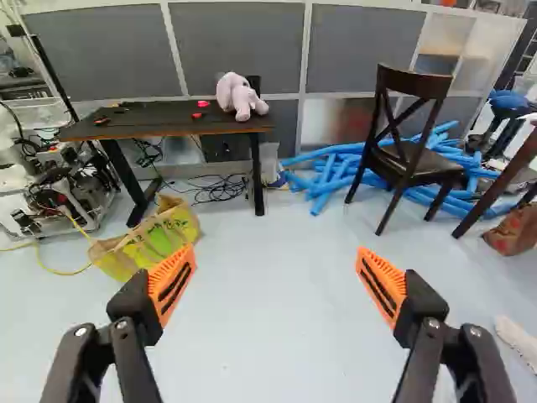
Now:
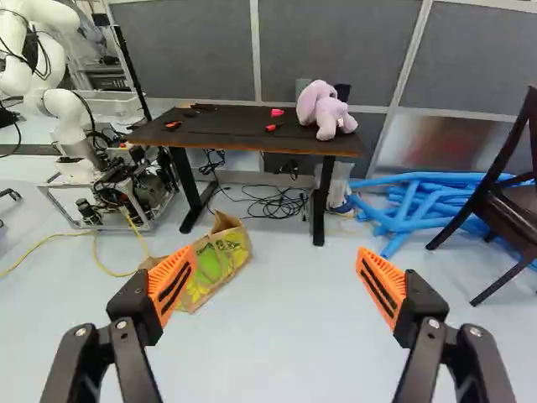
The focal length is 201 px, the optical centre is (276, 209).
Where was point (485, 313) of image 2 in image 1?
[387, 239]
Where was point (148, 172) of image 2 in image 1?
[84, 174]
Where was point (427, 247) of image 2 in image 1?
[345, 202]
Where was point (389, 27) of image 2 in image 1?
[284, 27]
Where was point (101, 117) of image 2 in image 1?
[27, 125]
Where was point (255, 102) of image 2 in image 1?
[182, 96]
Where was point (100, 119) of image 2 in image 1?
[25, 126]
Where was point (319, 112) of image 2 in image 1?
[234, 98]
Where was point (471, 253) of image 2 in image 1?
[377, 200]
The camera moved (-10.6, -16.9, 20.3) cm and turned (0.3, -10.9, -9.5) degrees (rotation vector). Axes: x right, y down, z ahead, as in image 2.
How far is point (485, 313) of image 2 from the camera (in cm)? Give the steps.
In image 1: (387, 239)
Lens distortion: too large to triangulate
Depth by eye ≈ 93.5 cm
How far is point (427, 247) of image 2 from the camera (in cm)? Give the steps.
In image 1: (345, 202)
Lens distortion: small
With the camera's turn undone = (345, 202) rotated by (-0.3, 10.9, 9.5) degrees = (391, 218)
Disparity in x = 391 − 427 = -36 px
Pixels from centre = 391 − 276 = 115 px
Depth = (focal length × move right − pixels from centre × move ahead) / disparity = (201 × (-10.6) − 115 × 20.3) / (-36) = (-2130.6 − 2334.5) / (-36) = -4465.1 / (-36) = 124.0 cm
